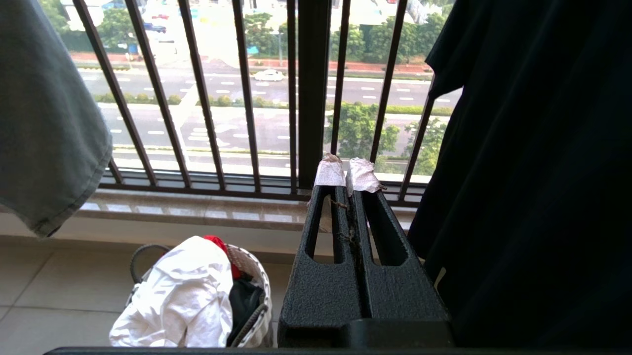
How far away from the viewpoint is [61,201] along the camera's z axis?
0.541 meters

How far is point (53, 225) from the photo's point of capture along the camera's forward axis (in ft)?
1.795

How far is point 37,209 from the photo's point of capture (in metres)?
0.525

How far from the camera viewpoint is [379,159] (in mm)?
1204

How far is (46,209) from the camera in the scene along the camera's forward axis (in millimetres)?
530

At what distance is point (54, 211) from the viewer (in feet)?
1.771

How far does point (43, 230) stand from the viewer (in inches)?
21.30
